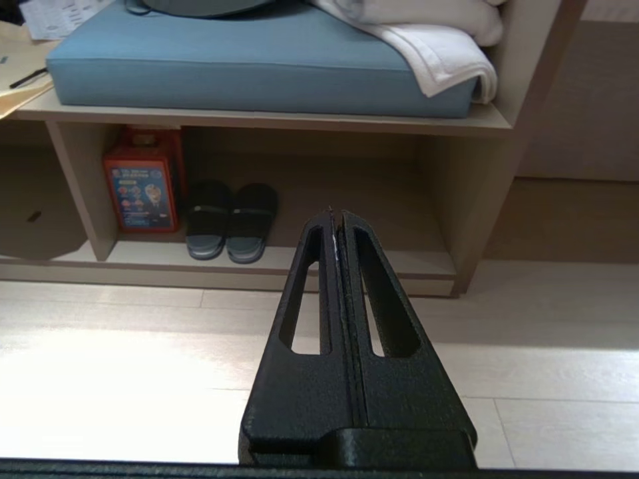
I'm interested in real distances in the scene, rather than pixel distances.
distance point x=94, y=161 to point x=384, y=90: 59 centimetres.
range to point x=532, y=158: 137 centimetres.
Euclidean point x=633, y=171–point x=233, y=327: 134 centimetres.
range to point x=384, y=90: 73 centimetres.
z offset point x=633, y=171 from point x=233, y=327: 50 centimetres.
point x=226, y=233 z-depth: 100 centimetres.
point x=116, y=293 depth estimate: 96 centimetres.
